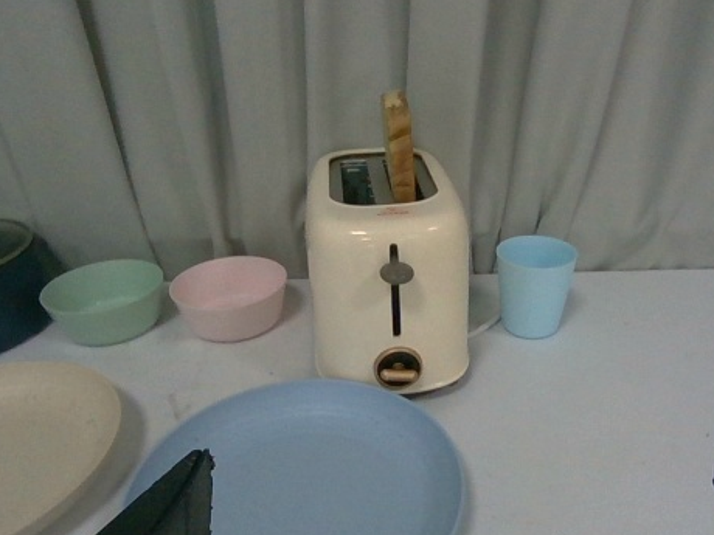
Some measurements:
Looking at pixel [609, 487] and pixel [92, 115], what sits nearer the lens is pixel [609, 487].
Pixel [630, 486] lies at roughly 42 centimetres from the camera.
The z-distance from the camera to pixel [31, 346] is 63 centimetres.
In terms of distance to the camera, between pixel [214, 42] and pixel [151, 259] the larger belongs to pixel [151, 259].
The distance between the lens and pixel [33, 193] is 67 centimetres.
Going straight from pixel [214, 42] to pixel [92, 115] covers 14 centimetres.
